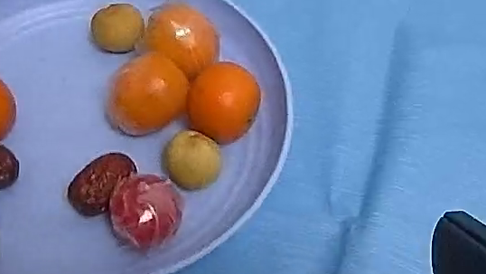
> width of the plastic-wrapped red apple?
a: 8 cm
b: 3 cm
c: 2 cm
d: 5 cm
b
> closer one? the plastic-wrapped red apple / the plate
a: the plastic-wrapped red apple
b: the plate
a
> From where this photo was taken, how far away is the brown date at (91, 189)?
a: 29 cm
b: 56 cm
a
